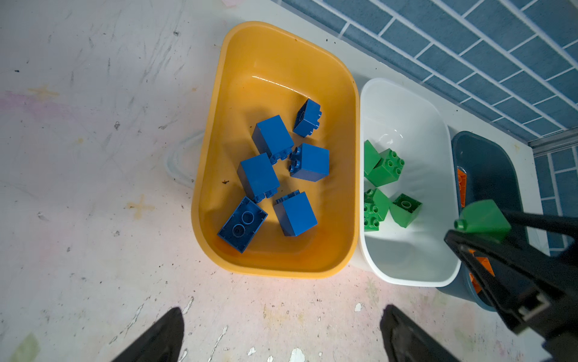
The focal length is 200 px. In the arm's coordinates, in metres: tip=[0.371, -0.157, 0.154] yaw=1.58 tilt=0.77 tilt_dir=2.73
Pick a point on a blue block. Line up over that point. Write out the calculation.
Blue block: pixel (239, 229)
Going straight down, the gripper lands at: (231, 275)
Gap right in the image ~ 0.003 m
Gap up in the image ~ 0.046 m
Image right, in the arm's axes = (cos(yaw), sin(yaw)) = (cos(1.58), sin(1.58)) = (-0.009, 1.000)
Image up, in the arm's axes = (-sin(yaw), cos(yaw)) = (-1.000, -0.009)
Move = gap right * image right + gap up * image up = 0.003 * (-0.009, 1.000) + 0.046 * (-1.000, -0.009) = (-0.046, 0.003) m
Goal = tip + move = (0.371, -0.157) + (-0.046, 0.003) = (0.325, -0.154) m
Distance to move = sqrt((-0.046)**2 + 0.003**2) = 0.046 m
Lined up already (within 0.02 m)? 0.046 >= 0.02, so no
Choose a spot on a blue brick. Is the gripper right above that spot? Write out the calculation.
Blue brick: pixel (259, 181)
Going straight down, the gripper lands at: (231, 275)
Gap right in the image ~ 0.020 m
Gap up in the image ~ 0.092 m
Image right, in the arm's axes = (cos(yaw), sin(yaw)) = (cos(1.58), sin(1.58)) = (-0.009, 1.000)
Image up, in the arm's axes = (-sin(yaw), cos(yaw)) = (-1.000, -0.009)
Move = gap right * image right + gap up * image up = 0.020 * (-0.009, 1.000) + 0.092 * (-1.000, -0.009) = (-0.092, 0.019) m
Goal = tip + move = (0.371, -0.157) + (-0.092, 0.019) = (0.279, -0.138) m
Distance to move = sqrt((-0.092)**2 + 0.019**2) = 0.094 m
Lined up (within 0.02 m)? 0.094 >= 0.02, so no
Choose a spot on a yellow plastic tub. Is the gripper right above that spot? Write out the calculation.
Yellow plastic tub: pixel (274, 69)
Going straight down, the gripper lands at: (231, 275)
Gap right in the image ~ 0.039 m
Gap up in the image ~ 0.239 m
Image right, in the arm's axes = (cos(yaw), sin(yaw)) = (cos(1.58), sin(1.58)) = (-0.009, 1.000)
Image up, in the arm's axes = (-sin(yaw), cos(yaw)) = (-1.000, -0.009)
Move = gap right * image right + gap up * image up = 0.039 * (-0.009, 1.000) + 0.239 * (-1.000, -0.009) = (-0.239, 0.037) m
Goal = tip + move = (0.371, -0.157) + (-0.239, 0.037) = (0.132, -0.120) m
Distance to move = sqrt((-0.239)**2 + 0.037**2) = 0.242 m
Lined up (within 0.02 m)? 0.242 >= 0.02, so no
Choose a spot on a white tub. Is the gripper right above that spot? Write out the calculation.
White tub: pixel (408, 257)
Going straight down, the gripper lands at: (231, 275)
Gap right in the image ~ 0.258 m
Gap up in the image ~ 0.012 m
Image right, in the arm's axes = (cos(yaw), sin(yaw)) = (cos(1.58), sin(1.58)) = (-0.009, 1.000)
Image up, in the arm's axes = (-sin(yaw), cos(yaw)) = (-1.000, -0.009)
Move = gap right * image right + gap up * image up = 0.258 * (-0.009, 1.000) + 0.012 * (-1.000, -0.009) = (-0.014, 0.258) m
Goal = tip + move = (0.371, -0.157) + (-0.014, 0.258) = (0.357, 0.101) m
Distance to move = sqrt((-0.014)**2 + 0.258**2) = 0.258 m
Lined up (within 0.02 m)? 0.258 >= 0.02, so no
